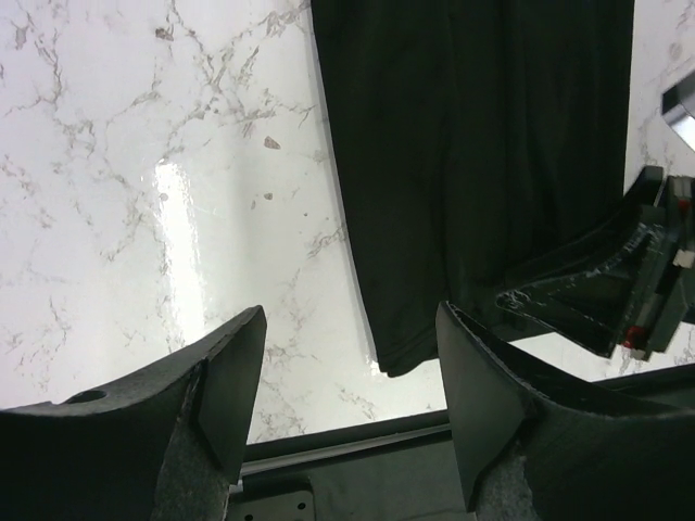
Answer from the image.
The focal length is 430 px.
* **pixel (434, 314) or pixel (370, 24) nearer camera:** pixel (370, 24)
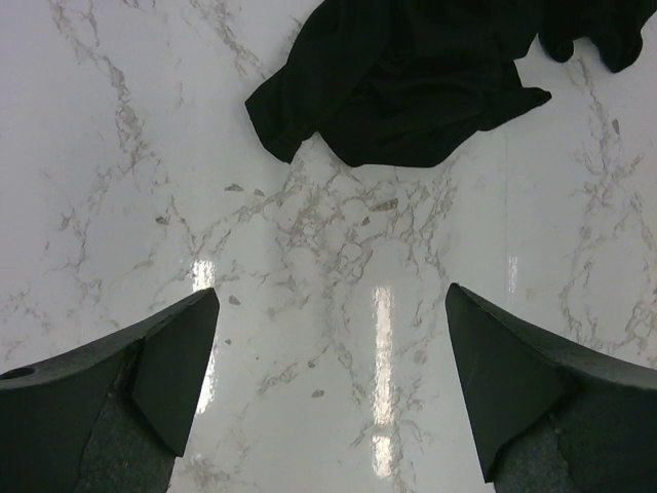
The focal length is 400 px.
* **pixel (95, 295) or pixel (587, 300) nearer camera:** pixel (95, 295)
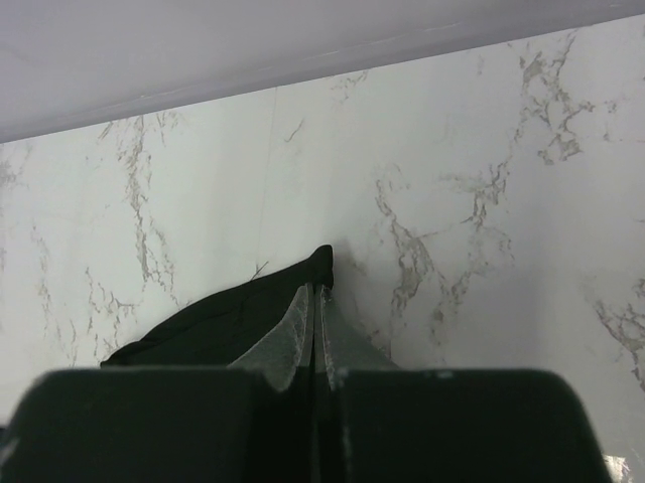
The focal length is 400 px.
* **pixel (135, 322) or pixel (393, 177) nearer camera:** pixel (393, 177)
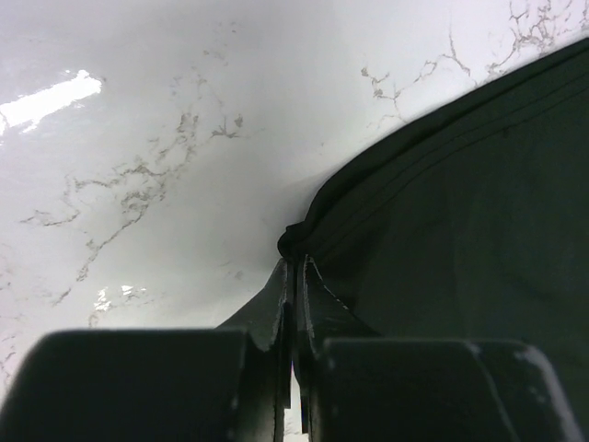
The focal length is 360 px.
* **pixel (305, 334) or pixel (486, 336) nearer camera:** pixel (305, 334)
